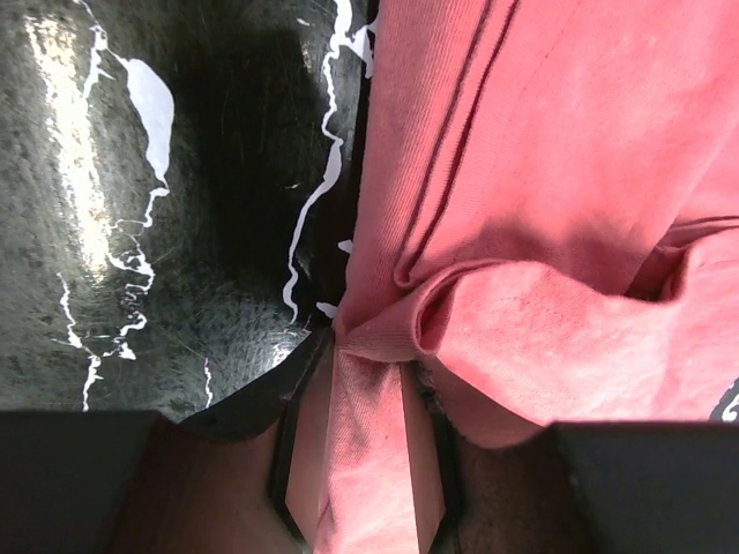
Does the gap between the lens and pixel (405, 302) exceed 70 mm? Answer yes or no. Yes
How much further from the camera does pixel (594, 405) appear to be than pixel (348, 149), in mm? Roughly 80 mm
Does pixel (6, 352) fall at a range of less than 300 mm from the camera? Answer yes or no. Yes
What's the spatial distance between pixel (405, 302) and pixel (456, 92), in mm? Roughly 54 mm
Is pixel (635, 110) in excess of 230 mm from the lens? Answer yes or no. No
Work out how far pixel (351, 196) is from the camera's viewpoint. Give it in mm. Roughly 128 mm
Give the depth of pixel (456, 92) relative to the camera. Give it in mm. Roughly 104 mm
